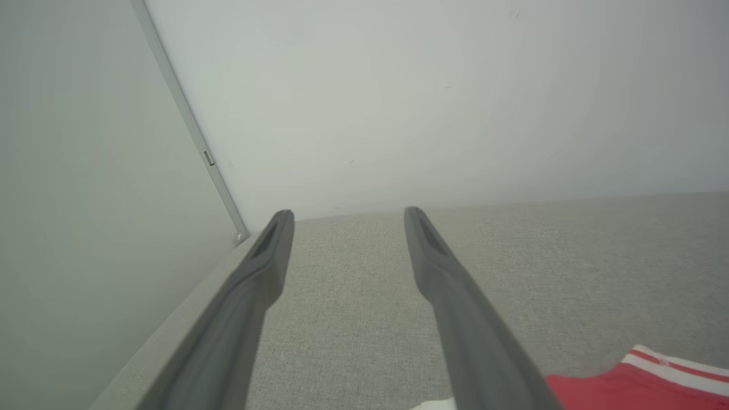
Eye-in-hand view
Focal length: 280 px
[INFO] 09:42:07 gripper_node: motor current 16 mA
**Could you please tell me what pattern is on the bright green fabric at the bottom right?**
It's actually red, with white and red stripes along its edge.

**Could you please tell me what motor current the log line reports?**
16 mA

**Estimate the distance that separates the pale wall at pixel (398, 85) and the surface at (663, 76). (Unit: millimetres) Roughly is fine. Leave out the unit.**
433

**Find the depth of the pale wall at pixel (398, 85). (Unit: millimetres) Roughly is fine. Leave out the unit.**
521

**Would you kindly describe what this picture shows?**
Two grey gripper fingers extend over a textured grey surface bordered by pale walls, with a red and white item partly visible at the bottom right.

**distance camera the surface at (81, 74)
(Unit: millimetres) Roughly is fine. Leave out the unit.**
425

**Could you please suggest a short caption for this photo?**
A gripper reaches over a grey surface beside pale walls.

**What's the z-distance of the surface at (466, 210) from the camera? (Unit: millimetres) Roughly is fine. Leave out the unit.**
414

